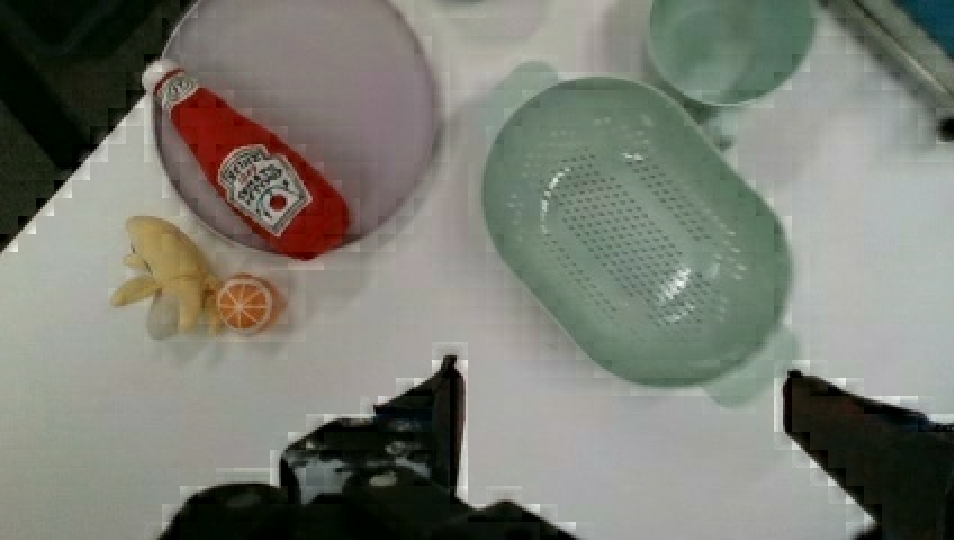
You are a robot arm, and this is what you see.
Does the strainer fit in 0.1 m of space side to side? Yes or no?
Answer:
no
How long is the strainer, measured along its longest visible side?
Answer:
0.25 m
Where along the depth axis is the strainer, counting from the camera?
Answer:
0.53 m
